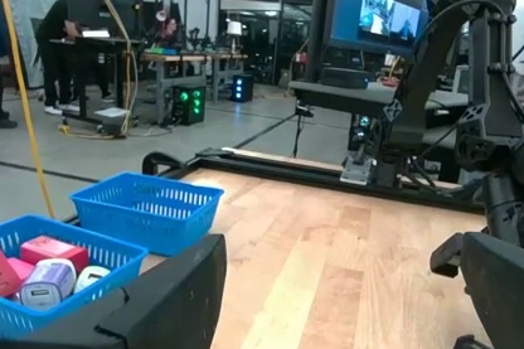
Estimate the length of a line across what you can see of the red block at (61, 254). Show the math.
Real size: about 5.9 cm
Edges: (22, 247), (89, 260)
Apparent size = sqrt((89 - 22)^2 + (260 - 247)^2) = 68 px
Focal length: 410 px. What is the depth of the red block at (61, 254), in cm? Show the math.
Depth = focal length * real size / apparent size = 410 * 5.9 / 68 = 35.6 cm
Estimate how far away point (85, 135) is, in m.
3.68
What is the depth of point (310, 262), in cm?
49.7
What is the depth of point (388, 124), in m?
0.72
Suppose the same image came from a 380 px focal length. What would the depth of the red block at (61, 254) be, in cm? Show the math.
Depth = focal length * real size / apparent size = 380 * 5.9 / 68 = 33.0 cm
